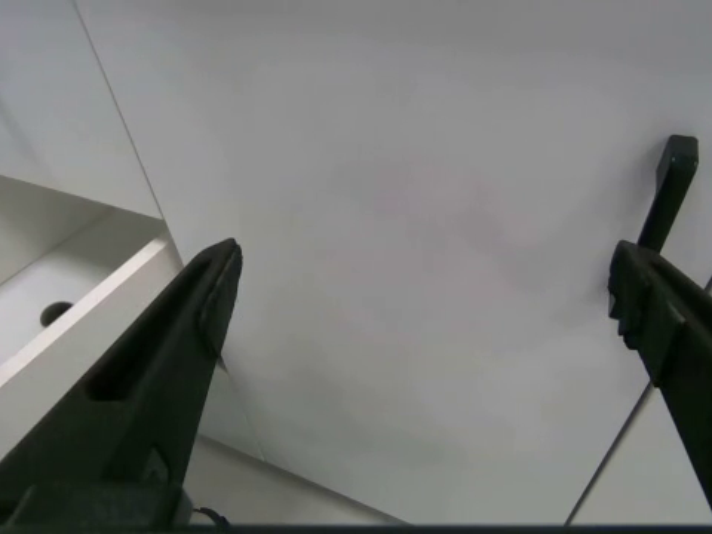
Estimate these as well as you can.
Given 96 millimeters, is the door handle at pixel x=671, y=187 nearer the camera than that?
No.
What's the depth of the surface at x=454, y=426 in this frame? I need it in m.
0.413 meters.
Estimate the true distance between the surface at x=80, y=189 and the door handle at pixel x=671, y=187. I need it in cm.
48.8 centimeters.
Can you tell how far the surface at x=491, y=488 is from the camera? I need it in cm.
45.0 centimeters.
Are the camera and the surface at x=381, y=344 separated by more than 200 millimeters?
Yes.
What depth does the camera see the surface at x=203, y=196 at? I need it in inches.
14.9 inches.
